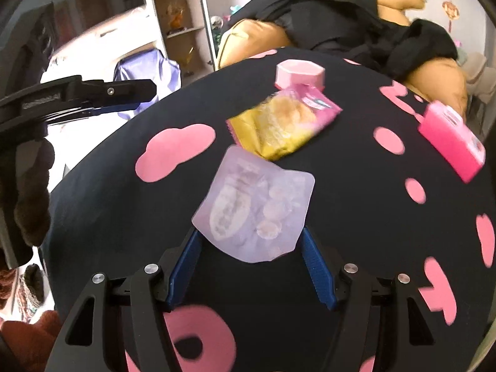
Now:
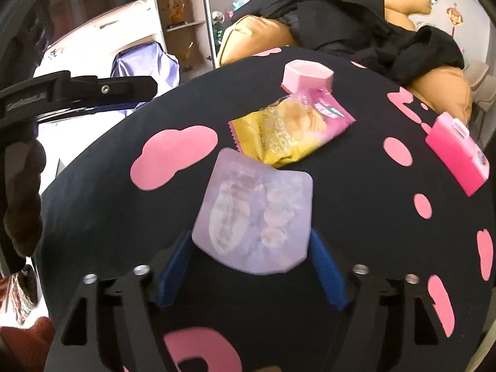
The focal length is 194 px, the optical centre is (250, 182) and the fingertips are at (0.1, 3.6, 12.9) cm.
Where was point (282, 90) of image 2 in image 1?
[275, 88]
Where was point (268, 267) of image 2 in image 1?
[258, 257]
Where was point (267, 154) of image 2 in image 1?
[264, 147]
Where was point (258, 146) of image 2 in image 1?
[256, 141]
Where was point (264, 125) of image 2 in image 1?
[259, 121]
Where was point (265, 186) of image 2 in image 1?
[268, 183]
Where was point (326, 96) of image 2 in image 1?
[312, 90]
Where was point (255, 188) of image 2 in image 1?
[258, 184]
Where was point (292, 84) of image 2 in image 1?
[284, 82]
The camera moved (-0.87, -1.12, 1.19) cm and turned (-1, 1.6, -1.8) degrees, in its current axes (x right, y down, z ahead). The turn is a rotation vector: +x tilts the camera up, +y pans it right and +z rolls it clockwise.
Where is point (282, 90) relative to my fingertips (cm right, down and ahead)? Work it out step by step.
Same point in image 1: (275, 88)
Lens distortion: small
Without the rotation = (275, 88) rotated by (1, -1.6, 1.8) degrees = (273, 85)
Parallax in x = 273 − 282 = -9 px, too small to triangulate
Depth ≈ 23.2 cm
Right of the camera ≈ 4.2 cm
Down from the camera ≈ -12.1 cm
From the fingertips = (right, down, depth) − fingertips = (4.2, -12.1, 23.2) − (0.1, 3.6, 12.9) = (4.1, -15.7, 10.3) cm
Is that point where the fingertips would close? no
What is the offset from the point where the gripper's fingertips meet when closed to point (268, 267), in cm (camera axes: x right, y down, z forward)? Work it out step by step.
Same point in image 1: (258, 257)
Lens distortion: too large to triangulate
Depth ≈ 11.1 cm
Right of the camera ≈ 1.1 cm
Down from the camera ≈ 5.2 cm
From the fingertips = (right, down, depth) − fingertips = (1.1, 5.2, 11.1) − (0.1, 3.6, 12.9) = (1.0, 1.6, -1.8) cm
Is that point where the fingertips would close? maybe
